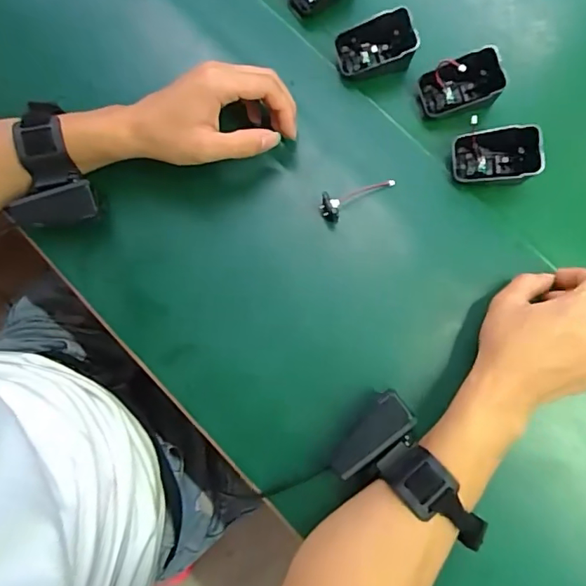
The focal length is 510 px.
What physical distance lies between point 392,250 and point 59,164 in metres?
0.275

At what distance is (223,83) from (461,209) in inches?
8.61

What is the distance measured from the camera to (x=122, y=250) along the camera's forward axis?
43.3cm

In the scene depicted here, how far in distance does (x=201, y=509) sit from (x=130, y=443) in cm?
12.2

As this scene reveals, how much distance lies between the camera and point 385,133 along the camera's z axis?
1.460 feet

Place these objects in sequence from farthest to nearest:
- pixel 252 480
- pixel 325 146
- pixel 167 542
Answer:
pixel 167 542, pixel 325 146, pixel 252 480

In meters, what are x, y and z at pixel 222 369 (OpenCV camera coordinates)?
(-0.058, 0.063, 0.421)

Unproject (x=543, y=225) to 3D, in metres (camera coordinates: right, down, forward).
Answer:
(0.392, -0.105, 0.780)

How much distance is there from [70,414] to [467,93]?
0.442 m

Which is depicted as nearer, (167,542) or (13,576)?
(13,576)

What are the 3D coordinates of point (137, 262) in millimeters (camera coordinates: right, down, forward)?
(-130, -26, 430)

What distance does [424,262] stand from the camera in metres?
0.420

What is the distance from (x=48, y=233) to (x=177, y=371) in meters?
0.161

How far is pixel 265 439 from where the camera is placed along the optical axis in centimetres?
40.6

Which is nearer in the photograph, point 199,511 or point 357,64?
point 357,64

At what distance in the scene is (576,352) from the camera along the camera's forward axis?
1.128 ft

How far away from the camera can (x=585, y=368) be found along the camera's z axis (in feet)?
1.152

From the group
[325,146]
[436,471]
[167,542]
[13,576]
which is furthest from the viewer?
[167,542]

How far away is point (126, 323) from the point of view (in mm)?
424

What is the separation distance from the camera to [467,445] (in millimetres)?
344

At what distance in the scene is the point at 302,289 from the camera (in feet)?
1.401

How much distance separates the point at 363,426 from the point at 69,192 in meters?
0.289
